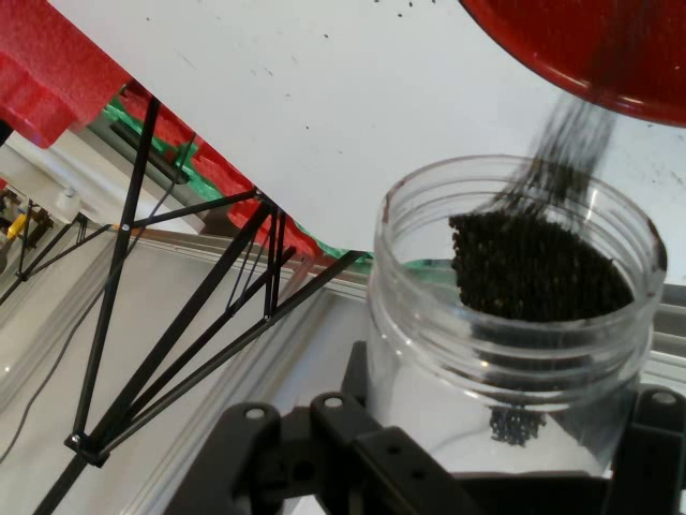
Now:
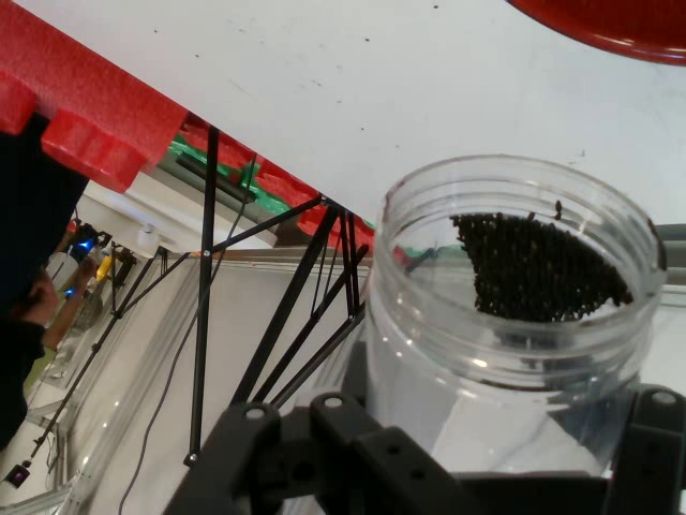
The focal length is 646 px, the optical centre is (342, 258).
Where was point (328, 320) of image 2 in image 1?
[242, 316]
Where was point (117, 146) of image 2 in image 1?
[47, 98]
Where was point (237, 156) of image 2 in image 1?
[175, 133]
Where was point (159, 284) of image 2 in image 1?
[72, 252]
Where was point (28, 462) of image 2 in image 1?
out of view
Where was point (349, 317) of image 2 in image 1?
[265, 316]
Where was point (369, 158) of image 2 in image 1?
[310, 159]
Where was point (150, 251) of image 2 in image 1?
[68, 216]
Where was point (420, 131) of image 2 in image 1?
[365, 141]
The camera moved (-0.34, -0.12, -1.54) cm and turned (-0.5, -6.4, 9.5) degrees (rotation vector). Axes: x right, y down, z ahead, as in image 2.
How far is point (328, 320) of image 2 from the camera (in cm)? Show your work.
Same point in image 1: (242, 316)
Lens distortion: small
Corrected for the turn = (242, 316) rotated by (0.5, 6.4, -9.5) degrees = (325, 319)
Disparity in x = 325 − 328 = -3 px, too small to triangulate
Depth ≈ 135.5 cm
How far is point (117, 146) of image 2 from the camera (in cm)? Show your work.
Same point in image 1: (47, 98)
Lens distortion: small
Corrected for the turn = (47, 98) rotated by (0.5, 6.4, -9.5) degrees = (108, 142)
Disparity in x = 108 − 117 = -9 px, too small to triangulate
Depth ≈ 79.8 cm
